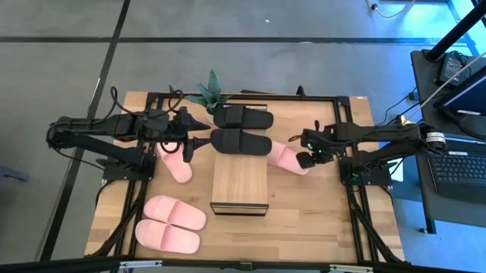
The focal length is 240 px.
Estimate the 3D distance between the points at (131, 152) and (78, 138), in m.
0.178
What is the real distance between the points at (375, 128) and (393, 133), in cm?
4.9
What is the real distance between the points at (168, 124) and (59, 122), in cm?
30.1
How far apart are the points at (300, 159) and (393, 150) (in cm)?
30.7
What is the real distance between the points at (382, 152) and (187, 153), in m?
0.665
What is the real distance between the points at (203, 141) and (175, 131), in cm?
9.1
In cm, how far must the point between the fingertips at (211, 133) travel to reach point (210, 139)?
3.1
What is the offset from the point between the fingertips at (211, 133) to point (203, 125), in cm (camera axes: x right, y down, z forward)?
-2.4, -2.7, -0.4
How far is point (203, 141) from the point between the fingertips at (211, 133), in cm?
5.4
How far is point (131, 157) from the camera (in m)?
0.899
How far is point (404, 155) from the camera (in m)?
0.785
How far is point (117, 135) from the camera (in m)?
0.664
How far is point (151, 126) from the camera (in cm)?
61.0
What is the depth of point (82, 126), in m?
0.674
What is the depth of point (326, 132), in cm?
79.8
